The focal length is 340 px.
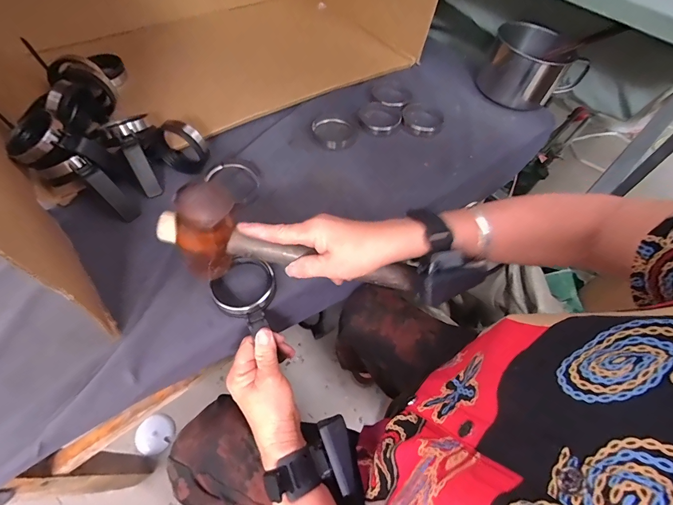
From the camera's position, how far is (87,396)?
32.2 centimetres

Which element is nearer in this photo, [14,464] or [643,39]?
[14,464]

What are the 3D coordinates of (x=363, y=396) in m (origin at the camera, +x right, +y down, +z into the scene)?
(0.065, 0.342, 0.802)

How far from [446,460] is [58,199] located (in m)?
0.529

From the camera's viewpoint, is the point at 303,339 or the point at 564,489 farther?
the point at 303,339

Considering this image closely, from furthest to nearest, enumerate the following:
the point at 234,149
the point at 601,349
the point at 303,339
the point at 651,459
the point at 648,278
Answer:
1. the point at 303,339
2. the point at 234,149
3. the point at 648,278
4. the point at 601,349
5. the point at 651,459

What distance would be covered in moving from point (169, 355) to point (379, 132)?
0.436m

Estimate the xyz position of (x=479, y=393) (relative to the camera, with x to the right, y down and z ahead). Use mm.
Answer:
(119, 118, 281)

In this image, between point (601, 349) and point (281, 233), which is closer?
point (601, 349)

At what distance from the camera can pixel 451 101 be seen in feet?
1.987

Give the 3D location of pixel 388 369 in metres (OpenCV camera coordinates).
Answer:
(0.074, 0.167, 0.482)

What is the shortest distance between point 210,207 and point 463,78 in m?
0.567

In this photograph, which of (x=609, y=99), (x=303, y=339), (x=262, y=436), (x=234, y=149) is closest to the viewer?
(x=262, y=436)

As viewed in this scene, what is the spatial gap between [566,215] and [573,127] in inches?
29.27

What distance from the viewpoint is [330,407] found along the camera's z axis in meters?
0.779

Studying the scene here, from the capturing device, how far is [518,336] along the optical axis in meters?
0.278

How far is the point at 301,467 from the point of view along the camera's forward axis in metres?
0.321

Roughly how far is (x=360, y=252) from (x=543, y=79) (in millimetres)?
499

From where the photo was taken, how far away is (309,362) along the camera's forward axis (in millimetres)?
828

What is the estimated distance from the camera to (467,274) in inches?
12.79

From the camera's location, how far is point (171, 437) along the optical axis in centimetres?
73.2

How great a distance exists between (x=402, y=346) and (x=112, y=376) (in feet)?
1.090

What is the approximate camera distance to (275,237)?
0.331m
